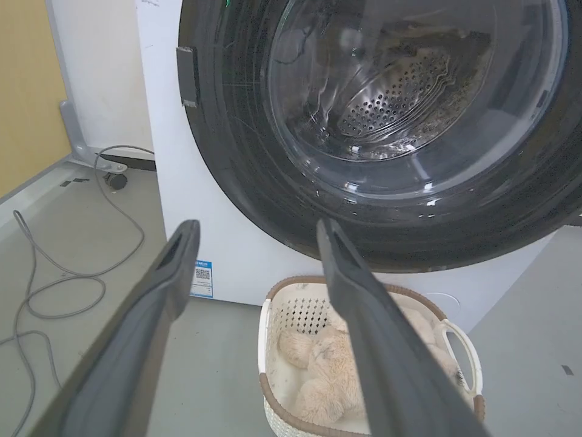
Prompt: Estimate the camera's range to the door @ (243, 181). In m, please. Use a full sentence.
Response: Along the camera's viewing axis, the door @ (243, 181) is 0.402 m out.

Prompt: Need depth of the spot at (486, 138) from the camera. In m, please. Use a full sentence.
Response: Measured from the camera, the spot at (486, 138) is 0.403 m away.

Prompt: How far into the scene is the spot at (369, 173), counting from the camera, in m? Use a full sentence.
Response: The spot at (369, 173) lies at roughly 0.461 m from the camera.

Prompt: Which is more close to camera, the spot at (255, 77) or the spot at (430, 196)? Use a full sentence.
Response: Between the spot at (430, 196) and the spot at (255, 77), the nearer to the camera turns out to be the spot at (255, 77).

